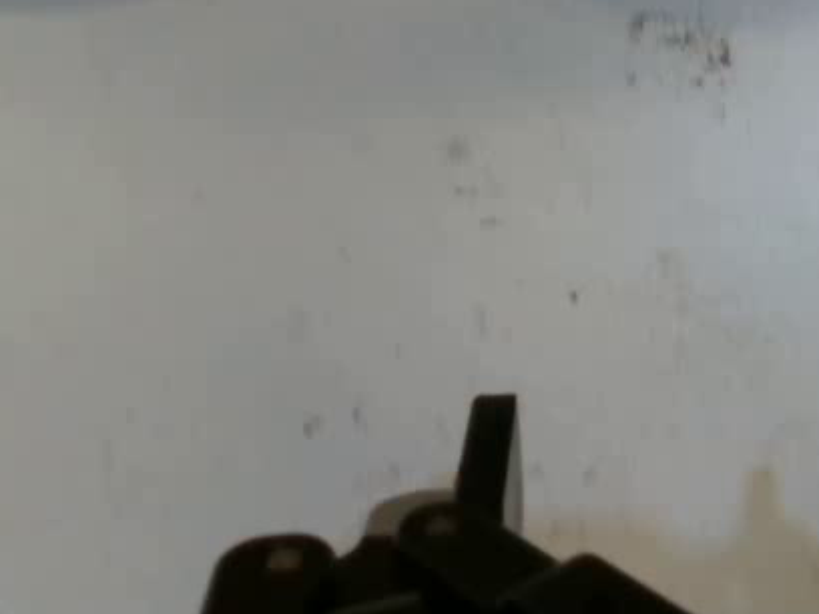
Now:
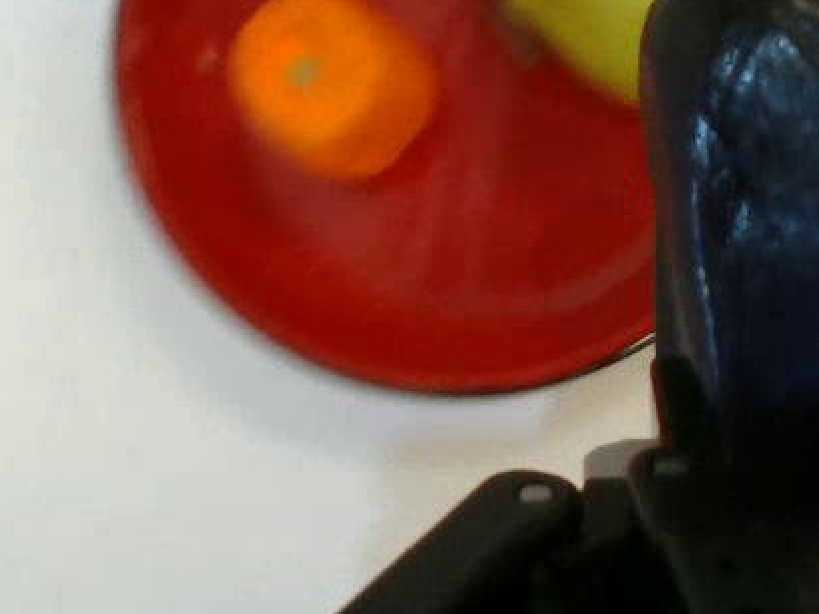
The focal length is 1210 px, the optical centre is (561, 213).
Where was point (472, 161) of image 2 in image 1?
out of view
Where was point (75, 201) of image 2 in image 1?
out of view
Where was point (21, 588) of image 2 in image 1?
out of view
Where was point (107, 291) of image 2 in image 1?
out of view
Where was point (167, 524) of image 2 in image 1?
out of view
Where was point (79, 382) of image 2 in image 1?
out of view
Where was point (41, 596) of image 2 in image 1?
out of view
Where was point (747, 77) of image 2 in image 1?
out of view
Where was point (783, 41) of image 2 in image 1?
out of view
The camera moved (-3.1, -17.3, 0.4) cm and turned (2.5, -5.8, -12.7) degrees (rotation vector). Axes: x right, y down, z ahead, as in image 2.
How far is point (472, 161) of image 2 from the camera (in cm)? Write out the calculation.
In image 1: out of view, so can't triangulate
Estimated depth ≈ 43.9 cm
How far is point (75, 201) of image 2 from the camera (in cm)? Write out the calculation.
In image 1: out of view, so can't triangulate
Estimated depth ≈ 46.3 cm
